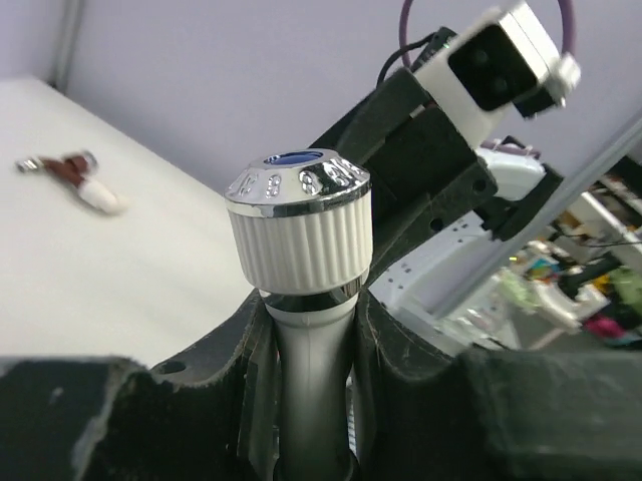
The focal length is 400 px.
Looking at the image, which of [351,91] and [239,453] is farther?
[351,91]

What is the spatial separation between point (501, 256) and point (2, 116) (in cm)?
98.2

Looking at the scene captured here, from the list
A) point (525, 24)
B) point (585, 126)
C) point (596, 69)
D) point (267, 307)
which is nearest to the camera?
point (267, 307)

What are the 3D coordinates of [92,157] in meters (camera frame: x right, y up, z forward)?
(-0.389, 0.144, 0.663)

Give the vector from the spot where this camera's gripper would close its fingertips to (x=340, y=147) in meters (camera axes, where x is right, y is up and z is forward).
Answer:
(0.013, 0.068, 0.056)

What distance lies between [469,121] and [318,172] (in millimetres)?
177

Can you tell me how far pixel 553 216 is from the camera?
0.78m

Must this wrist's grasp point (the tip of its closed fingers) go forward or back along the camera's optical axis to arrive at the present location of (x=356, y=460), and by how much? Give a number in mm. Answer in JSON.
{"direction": "back", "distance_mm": 35}

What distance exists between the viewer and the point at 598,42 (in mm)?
647

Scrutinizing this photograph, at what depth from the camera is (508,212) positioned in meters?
0.53

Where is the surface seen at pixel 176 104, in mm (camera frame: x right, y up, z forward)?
(-312, 295, 836)

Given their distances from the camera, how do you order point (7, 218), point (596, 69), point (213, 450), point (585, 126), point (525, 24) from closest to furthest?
point (213, 450) < point (525, 24) < point (7, 218) < point (596, 69) < point (585, 126)

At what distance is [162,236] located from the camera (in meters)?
0.66

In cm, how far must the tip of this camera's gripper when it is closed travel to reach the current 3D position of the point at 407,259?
44.9

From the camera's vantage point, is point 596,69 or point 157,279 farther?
point 596,69

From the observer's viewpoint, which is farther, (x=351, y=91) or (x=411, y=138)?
(x=351, y=91)

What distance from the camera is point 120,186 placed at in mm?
696

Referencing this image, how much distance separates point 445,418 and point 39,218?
0.66m

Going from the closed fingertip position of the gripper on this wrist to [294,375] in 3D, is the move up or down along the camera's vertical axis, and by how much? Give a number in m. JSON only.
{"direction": "down", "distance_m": 0.017}

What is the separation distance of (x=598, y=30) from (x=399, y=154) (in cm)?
65.6

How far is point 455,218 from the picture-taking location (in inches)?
8.65

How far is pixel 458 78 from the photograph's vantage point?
226 mm

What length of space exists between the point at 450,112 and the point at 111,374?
239mm

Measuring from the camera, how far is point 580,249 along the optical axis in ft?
3.10

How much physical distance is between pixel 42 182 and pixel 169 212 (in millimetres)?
194

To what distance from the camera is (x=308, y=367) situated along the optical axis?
0.10 metres

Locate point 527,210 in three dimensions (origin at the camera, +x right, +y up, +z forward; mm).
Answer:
(279, 43, 532)
